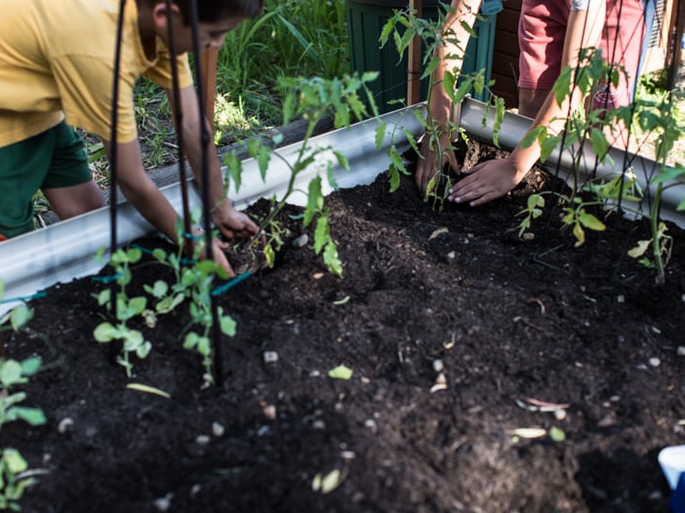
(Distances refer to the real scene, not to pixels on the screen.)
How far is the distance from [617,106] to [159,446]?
6.71ft

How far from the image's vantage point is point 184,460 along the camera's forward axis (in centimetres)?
149

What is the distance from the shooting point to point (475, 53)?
137 inches

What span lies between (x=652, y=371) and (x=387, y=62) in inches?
86.9

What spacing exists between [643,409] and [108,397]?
46.6 inches

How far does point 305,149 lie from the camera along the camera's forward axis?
1.89 meters

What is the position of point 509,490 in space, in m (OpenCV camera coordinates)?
(0.32, 0.45, 1.43)

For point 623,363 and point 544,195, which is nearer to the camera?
point 623,363

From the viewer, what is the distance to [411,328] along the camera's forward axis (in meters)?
1.85

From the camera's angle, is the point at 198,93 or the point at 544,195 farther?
the point at 544,195

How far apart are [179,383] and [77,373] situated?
0.24 metres

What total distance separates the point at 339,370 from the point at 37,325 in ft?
2.51

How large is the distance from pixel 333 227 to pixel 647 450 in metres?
1.08

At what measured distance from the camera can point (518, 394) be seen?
5.47ft

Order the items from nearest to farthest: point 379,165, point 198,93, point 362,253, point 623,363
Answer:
point 198,93 < point 623,363 < point 362,253 < point 379,165

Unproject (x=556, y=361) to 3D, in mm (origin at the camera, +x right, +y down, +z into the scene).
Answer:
(509, 250, 1764)

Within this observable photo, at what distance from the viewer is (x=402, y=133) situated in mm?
2606

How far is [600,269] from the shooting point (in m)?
2.10

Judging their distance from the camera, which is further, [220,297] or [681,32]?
[681,32]

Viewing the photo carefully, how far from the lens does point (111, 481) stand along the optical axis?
4.77 ft

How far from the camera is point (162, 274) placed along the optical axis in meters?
2.01

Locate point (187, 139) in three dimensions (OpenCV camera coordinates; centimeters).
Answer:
(-46, -35, 219)

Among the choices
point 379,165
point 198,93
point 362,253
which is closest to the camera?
point 198,93
